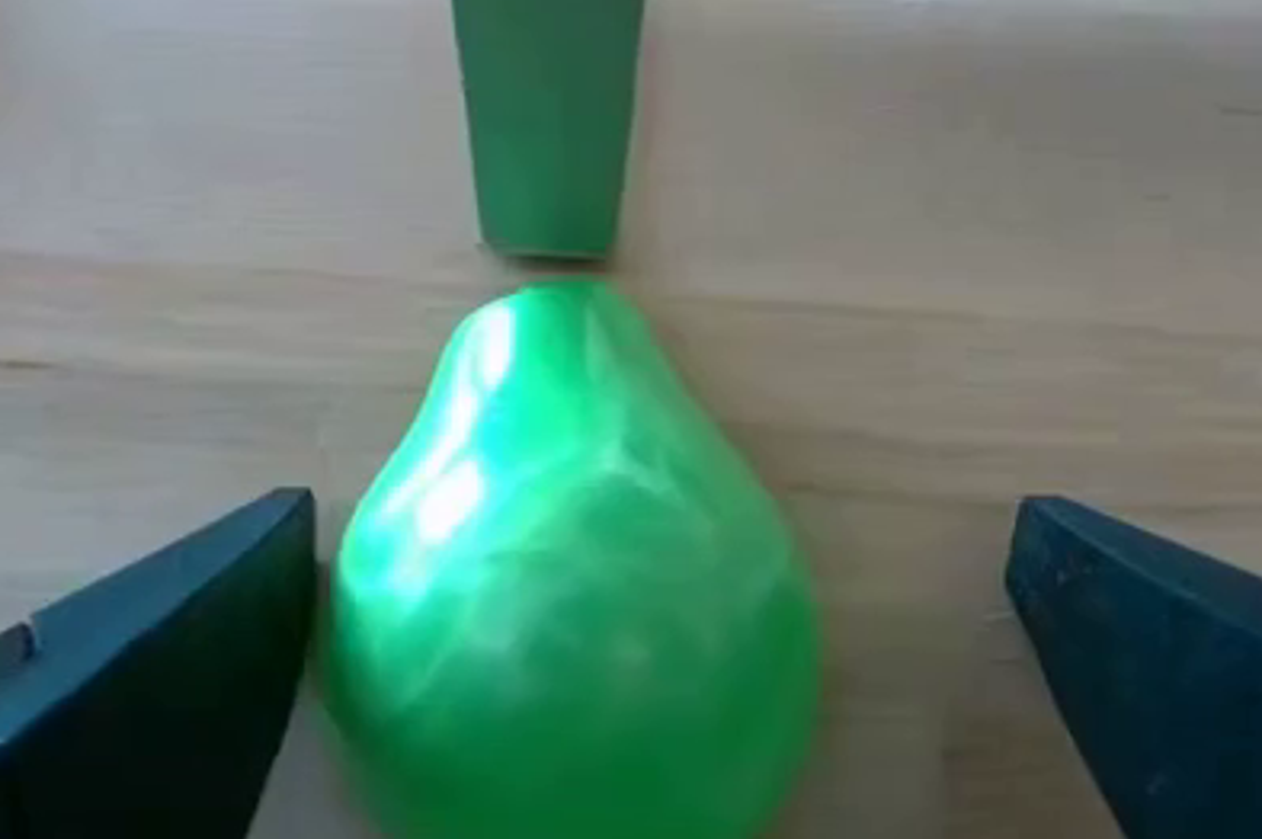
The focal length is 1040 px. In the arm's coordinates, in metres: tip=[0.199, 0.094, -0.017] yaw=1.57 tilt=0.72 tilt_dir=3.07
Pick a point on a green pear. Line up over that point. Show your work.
Green pear: at (562, 587)
Spot straight below the gripper: (663, 547)
Error right in the image ≈ -0.012 m
Error up in the image ≈ -0.008 m
Image right, in the arm's axes = (cos(yaw), sin(yaw)) = (cos(1.57), sin(1.57)) = (0.001, 1.000)
Image up, in the arm's axes = (-sin(yaw), cos(yaw)) = (-1.000, 0.001)
Move = error right × image right + error up × image up = -0.012 × (0.001, 1.000) + (-0.008) × (-1.000, 0.001) = (0.008, -0.012) m
Goal = tip + move = (0.199, 0.094) + (0.008, -0.012) = (0.207, 0.082) m
Length of the move = √(0.008² + (-0.012)²) = 0.014 m
Lined up before moving (within 0.02 m)? 0.014 < 0.02, so yes
